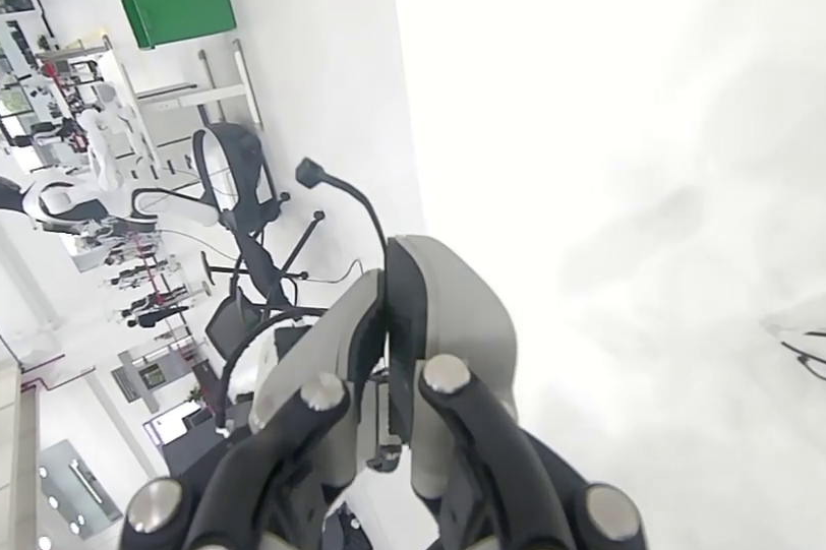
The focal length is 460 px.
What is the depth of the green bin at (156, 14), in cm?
223.6
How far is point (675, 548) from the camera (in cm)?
41.3
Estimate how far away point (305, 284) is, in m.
3.246
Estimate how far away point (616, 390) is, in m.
0.398
